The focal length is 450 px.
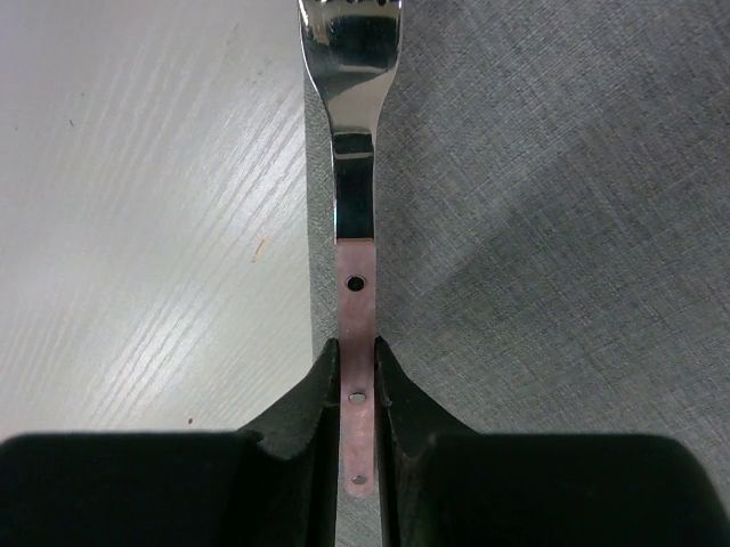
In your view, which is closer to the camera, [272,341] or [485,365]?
[485,365]

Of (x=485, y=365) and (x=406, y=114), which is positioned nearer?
(x=406, y=114)

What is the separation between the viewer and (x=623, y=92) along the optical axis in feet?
0.390

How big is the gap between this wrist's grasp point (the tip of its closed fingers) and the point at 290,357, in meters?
0.043

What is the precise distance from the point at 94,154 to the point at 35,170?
0.031 metres

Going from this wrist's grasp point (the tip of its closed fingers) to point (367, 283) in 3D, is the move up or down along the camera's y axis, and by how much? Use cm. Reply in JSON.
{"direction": "up", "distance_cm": 1.8}

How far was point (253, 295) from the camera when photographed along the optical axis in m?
0.174

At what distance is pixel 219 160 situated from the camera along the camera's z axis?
156 millimetres

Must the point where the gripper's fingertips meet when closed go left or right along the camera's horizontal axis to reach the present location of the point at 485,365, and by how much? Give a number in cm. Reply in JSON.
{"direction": "right", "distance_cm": 4.5}

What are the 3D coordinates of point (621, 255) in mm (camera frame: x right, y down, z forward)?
(79, -6, 135)

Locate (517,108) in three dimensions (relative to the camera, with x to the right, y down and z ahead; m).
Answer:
(0.044, -0.047, 0.126)

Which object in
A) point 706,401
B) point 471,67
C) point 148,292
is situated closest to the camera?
point 471,67

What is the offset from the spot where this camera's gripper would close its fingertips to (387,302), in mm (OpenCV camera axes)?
(10, -11, 8)

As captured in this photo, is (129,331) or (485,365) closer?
(485,365)

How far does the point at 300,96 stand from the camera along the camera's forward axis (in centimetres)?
14.2

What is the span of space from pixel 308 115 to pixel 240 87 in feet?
0.083

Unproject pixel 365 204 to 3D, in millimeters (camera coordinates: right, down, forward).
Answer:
(1, -19, 122)

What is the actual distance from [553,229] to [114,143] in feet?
0.515

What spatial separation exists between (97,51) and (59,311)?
4.59 inches

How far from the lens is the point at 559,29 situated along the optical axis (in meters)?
0.117

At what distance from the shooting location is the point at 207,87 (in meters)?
0.148

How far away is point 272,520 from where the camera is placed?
3.6cm

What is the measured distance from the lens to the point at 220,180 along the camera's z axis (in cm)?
15.9

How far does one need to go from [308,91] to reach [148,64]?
58 mm

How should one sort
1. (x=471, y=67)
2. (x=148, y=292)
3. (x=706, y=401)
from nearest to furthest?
(x=471, y=67), (x=706, y=401), (x=148, y=292)

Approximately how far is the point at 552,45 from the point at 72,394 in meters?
0.254

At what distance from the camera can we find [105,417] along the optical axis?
0.222m
